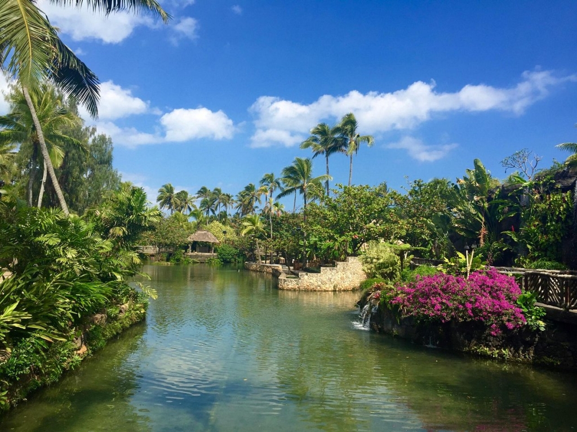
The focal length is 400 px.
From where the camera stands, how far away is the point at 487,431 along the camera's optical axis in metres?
7.23

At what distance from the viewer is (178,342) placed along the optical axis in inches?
535

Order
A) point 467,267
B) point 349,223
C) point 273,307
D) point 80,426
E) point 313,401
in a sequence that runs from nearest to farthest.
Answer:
point 80,426 < point 313,401 < point 467,267 < point 273,307 < point 349,223

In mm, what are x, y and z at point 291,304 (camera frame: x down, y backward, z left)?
(5034, -22844, -177)

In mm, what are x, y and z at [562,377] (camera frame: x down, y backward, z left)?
(4097, -10156, -6957)

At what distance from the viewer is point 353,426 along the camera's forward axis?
7.48 m

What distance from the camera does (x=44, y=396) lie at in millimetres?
8516

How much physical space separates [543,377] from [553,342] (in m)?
1.23

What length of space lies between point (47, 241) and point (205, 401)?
543cm

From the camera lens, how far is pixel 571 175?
67.8 feet

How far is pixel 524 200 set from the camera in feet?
75.4

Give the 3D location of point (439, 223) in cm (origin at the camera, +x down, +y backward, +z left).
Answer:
(55, -2883, -1090)

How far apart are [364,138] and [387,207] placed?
12996mm

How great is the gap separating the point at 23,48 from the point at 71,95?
7.42 metres

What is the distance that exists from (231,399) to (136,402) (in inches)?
78.4

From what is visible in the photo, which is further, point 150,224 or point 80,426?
point 150,224

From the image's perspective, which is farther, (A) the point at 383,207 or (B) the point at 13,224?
(A) the point at 383,207

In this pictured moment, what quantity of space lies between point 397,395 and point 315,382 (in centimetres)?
199

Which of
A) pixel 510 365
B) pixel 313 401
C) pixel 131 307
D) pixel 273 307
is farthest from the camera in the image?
pixel 273 307

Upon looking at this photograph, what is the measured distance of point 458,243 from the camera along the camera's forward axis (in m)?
28.8

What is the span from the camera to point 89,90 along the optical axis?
1586 cm

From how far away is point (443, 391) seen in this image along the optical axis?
30.6 ft

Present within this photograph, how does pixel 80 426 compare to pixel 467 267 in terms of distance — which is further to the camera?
pixel 467 267
